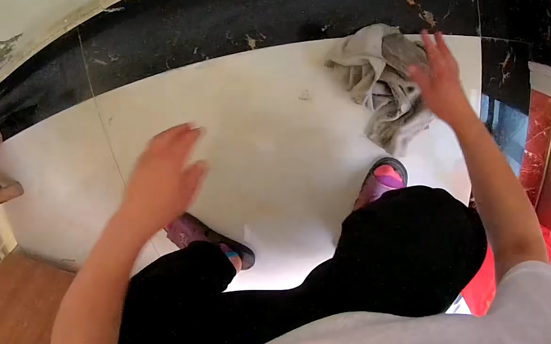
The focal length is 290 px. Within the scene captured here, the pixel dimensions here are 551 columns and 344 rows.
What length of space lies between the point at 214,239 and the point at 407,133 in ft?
1.527

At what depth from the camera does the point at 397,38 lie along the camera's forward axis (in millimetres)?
428

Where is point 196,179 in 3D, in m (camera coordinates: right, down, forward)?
(-0.089, 0.008, 0.316)

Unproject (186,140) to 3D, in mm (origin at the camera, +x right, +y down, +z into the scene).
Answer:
(-106, -38, 330)

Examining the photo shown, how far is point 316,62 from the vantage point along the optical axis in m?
0.474

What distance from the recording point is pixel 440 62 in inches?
13.91

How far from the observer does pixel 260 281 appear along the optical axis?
1.952ft

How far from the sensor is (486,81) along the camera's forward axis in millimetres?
443

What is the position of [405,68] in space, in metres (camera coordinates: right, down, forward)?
(0.208, -0.170, 0.413)

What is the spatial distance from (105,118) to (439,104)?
650 millimetres

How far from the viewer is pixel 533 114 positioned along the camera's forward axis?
17.88 inches

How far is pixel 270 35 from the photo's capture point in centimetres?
46.7

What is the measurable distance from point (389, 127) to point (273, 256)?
39.9 centimetres

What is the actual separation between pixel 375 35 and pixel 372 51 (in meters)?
0.027

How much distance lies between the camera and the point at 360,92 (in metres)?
0.446

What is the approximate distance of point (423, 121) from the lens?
474 millimetres
